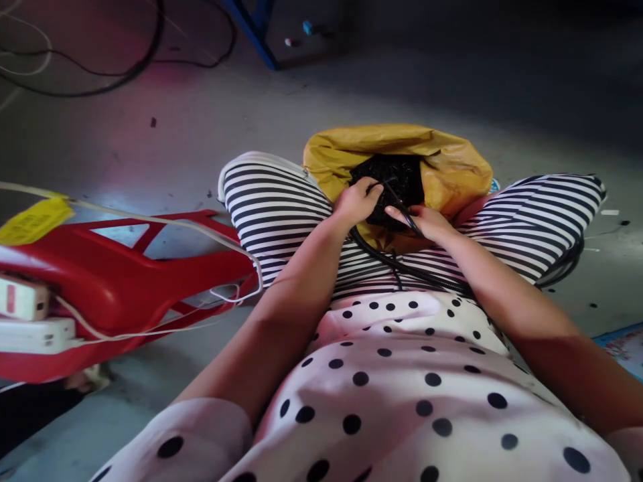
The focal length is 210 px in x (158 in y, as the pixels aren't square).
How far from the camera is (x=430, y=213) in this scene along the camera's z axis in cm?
34.8

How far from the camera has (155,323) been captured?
0.542 metres

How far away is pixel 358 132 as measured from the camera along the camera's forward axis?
50.2 cm

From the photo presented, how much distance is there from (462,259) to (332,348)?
0.243m

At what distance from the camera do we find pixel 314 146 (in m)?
0.522

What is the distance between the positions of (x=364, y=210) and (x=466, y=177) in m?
0.347

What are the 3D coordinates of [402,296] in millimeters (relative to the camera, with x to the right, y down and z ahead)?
(106, 98, 265)

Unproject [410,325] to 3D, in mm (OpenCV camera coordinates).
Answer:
(102, 130, 232)

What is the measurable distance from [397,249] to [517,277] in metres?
0.340

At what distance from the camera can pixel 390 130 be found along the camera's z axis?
1.596 ft

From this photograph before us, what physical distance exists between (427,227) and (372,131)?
36.7 centimetres

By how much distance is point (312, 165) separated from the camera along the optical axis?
0.542 meters

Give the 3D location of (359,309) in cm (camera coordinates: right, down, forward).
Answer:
(5.0, 11.6, 26.9)

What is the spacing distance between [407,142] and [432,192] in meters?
0.185

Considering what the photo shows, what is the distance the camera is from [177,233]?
3.272 ft

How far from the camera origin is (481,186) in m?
0.444

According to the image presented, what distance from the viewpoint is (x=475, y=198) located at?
453 mm

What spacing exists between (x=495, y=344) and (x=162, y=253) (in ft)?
3.753
